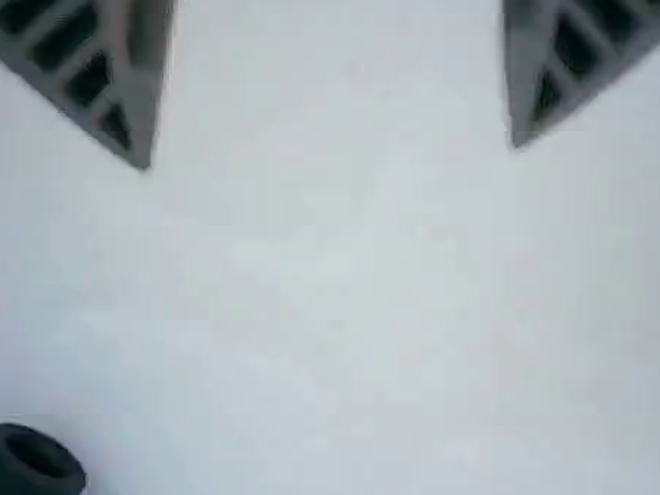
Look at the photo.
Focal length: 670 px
Input: If I drew a straight line from pixel column 360, row 433 to pixel column 601, row 460, how long would it be? [inches] Tell me briefly.
Output: About 3.3 in, straight-line.
Input: What's the camera depth reading for pixel column 193, row 485? [inches] Tell me briefly.
Output: Looks like 8.4 in.
Input: Say the depth of pixel column 564, row 276. [inches] Answer in a sentence.
Output: Its depth is about 9.6 in.
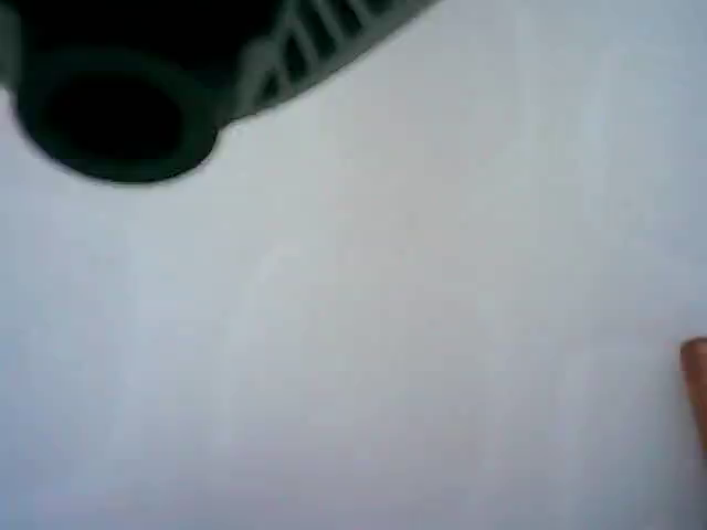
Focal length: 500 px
Input: What's the camera depth reading for pixel column 101, row 200? [inches] Tell me briefly.
Output: Looks like 9.3 in.
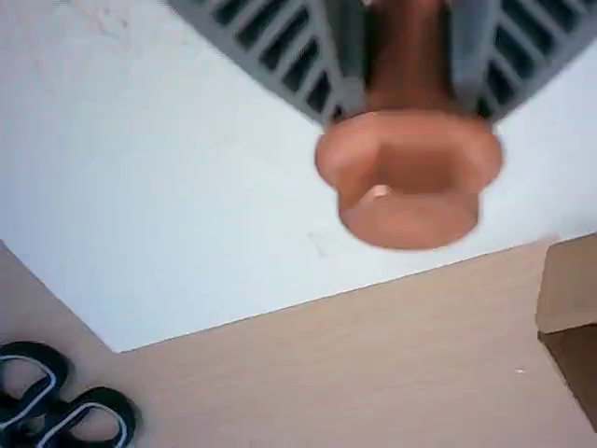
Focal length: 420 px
Input: What's the camera depth reading for pixel column 390, row 410? [inches] Tell me briefly.
Output: Looks like 9.6 in.
